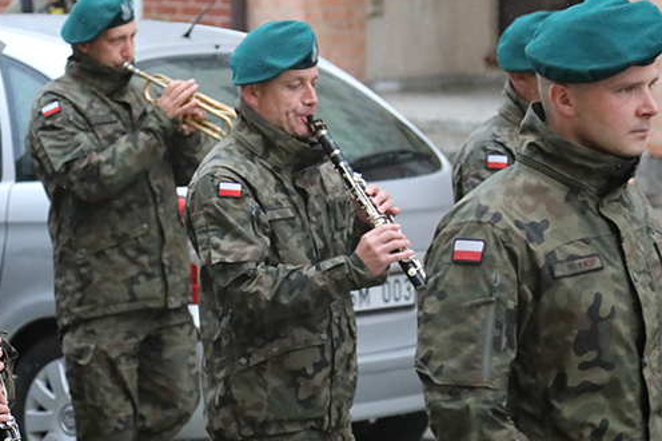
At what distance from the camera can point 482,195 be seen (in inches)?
273

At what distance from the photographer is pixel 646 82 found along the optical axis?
6.90 m

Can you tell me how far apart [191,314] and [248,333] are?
3149 millimetres

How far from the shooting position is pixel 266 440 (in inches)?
405

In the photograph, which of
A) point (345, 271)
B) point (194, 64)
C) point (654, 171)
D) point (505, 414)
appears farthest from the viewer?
point (654, 171)

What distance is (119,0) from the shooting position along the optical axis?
13.0 metres

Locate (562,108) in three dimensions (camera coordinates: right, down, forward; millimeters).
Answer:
(447, -215, 6946)

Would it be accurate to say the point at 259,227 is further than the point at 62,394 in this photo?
No

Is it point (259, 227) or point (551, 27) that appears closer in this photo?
point (551, 27)

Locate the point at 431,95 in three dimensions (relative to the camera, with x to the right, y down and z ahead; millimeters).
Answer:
(862, -1068, 30772)

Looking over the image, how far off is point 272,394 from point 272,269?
1.26 feet

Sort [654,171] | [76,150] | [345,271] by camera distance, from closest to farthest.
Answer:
[345,271] → [76,150] → [654,171]

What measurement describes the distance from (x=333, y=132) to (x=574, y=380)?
815 cm

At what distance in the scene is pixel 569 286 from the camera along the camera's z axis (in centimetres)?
678

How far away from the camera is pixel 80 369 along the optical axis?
1269 cm

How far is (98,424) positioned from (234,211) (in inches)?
101

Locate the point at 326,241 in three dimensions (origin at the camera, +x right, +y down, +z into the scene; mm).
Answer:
(-14, 61, 10609)

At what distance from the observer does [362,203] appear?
10429mm

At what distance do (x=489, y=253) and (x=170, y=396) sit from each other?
628 centimetres

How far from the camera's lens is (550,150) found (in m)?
6.95

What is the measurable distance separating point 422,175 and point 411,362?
1025 millimetres

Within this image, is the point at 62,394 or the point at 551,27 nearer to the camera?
the point at 551,27

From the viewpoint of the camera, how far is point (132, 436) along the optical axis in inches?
503
